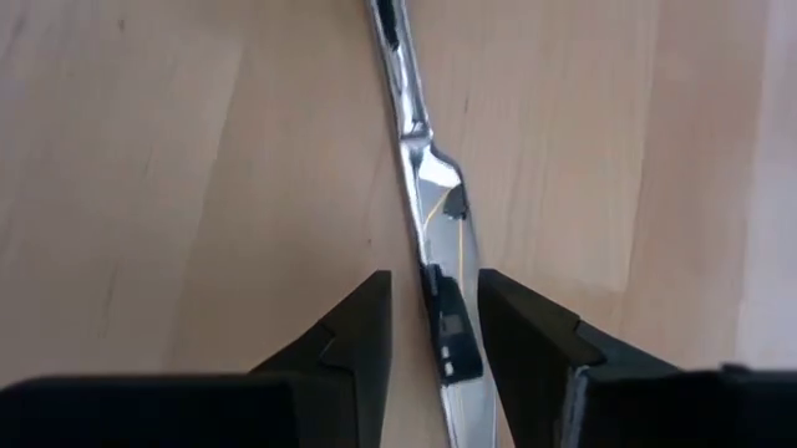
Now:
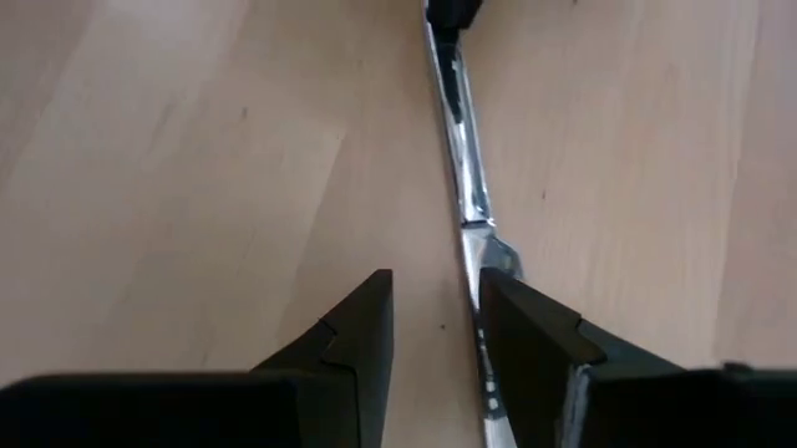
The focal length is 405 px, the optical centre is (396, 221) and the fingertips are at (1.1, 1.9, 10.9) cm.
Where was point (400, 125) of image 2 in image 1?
[312, 35]
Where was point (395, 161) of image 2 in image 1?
[309, 76]
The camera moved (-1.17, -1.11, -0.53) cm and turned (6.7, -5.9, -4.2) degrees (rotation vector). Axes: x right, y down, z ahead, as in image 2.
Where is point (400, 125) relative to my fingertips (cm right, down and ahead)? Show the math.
In image 1: (312, 35)
Lens distortion: small
With the camera's turn undone = (312, 35) rotated by (-6.7, 5.9, 4.2) degrees = (369, 88)
Disparity in y = 88 - 125 = -37 px
Pixels from centre = 88 - 221 = -133 px
Depth = (focal length · move down - pixels from centre · move ahead) / disparity = (405 · (-1.11) - (-133) · (-0.53)) / (-37) = (-449.55 - 70.49) / (-37) = -520.04 / (-37) = 14.1 cm
Right of the camera = (x - centre x) · depth / focal length = (400 - 396) · 14.1 / 405 = 0.1 cm
Down from the camera = (y - centre y) · depth / focal length = (125 - 221) · 14.1 / 405 = -3.3 cm
Offset = (right, down, depth) - fingertips = (0.1, -3.3, 14.1) - (1.1, 1.9, 10.9) = (-1.0, -5.2, 3.2) cm
If I closed now, would that point be between the fingertips? no
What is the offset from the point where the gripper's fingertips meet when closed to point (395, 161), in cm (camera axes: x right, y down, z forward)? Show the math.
In image 1: (309, 76)
Lens distortion: small
With the camera's turn undone = (309, 76) rotated by (-6.7, 5.9, 4.2) degrees = (363, 125)
Disparity in y = 125 - 161 = -36 px
Pixels from centre = 125 - 221 = -96 px
Depth = (focal length · move down - pixels from centre · move ahead) / disparity = (405 · (-1.11) - (-96) · (-0.53)) / (-36) = (-449.55 - 50.88) / (-36) = -500.43 / (-36) = 13.9 cm
Right of the camera = (x - centre x) · depth / focal length = (395 - 396) · 13.9 / 405 = 0.0 cm
Down from the camera = (y - centre y) · depth / focal length = (161 - 221) · 13.9 / 405 = -2.1 cm
Offset = (right, down, depth) - fingertips = (0.0, -2.1, 13.9) - (1.1, 1.9, 10.9) = (-1.1, -4.0, 3.0) cm
If I closed now, would that point be between the fingertips? no
